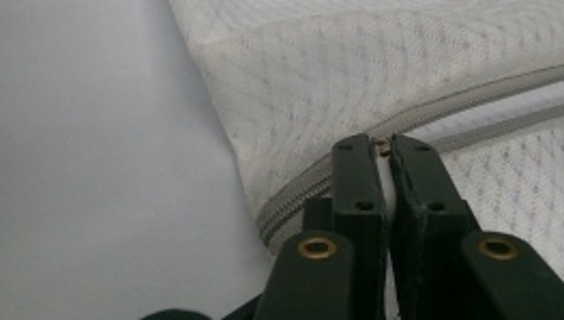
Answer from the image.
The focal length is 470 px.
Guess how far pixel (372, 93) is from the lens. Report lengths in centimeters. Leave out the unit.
14
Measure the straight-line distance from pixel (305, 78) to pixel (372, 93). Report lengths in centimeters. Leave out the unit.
2
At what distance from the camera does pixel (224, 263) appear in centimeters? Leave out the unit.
13
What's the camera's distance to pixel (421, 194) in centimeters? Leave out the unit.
8
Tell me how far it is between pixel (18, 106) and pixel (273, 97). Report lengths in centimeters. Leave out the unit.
8
